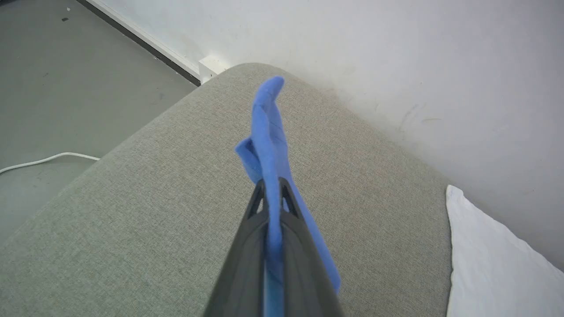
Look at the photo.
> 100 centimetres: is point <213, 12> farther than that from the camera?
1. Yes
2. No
2.
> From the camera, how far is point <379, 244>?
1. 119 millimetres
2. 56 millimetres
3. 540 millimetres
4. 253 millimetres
4.
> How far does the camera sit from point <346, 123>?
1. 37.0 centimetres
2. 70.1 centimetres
1.
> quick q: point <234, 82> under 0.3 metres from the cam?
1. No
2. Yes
1.
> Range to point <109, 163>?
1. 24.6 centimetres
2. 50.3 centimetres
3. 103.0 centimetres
1.
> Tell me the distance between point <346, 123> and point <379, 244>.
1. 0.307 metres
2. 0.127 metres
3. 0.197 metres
3.
